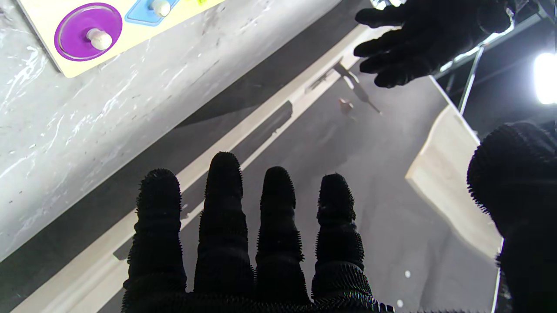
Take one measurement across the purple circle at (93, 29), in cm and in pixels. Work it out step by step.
Physical size ≈ 4.8 cm
Opposite edges: (56, 48), (120, 16)
Size in the image = √((120 - 56)² + (48 - 16)²) = 72 px
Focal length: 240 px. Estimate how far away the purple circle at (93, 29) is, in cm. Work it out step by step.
Distance = focal length × physical size / size in the image = 240 × 4.8 / 72 = 16.0 cm
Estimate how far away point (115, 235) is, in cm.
42.5
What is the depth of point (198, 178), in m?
0.519
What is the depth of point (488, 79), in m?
2.372
